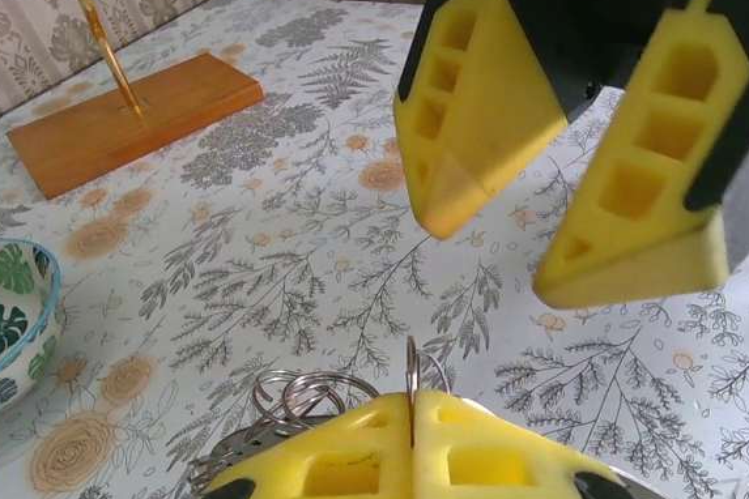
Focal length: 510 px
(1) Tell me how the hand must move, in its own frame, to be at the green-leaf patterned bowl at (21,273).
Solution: Left: 230 millimeters, down: 81 millimeters and forward: 188 millimeters
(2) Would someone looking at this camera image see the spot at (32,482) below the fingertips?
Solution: Yes
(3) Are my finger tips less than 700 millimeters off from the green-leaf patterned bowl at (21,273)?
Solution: Yes
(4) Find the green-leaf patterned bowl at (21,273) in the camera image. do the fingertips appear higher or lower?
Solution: Lower
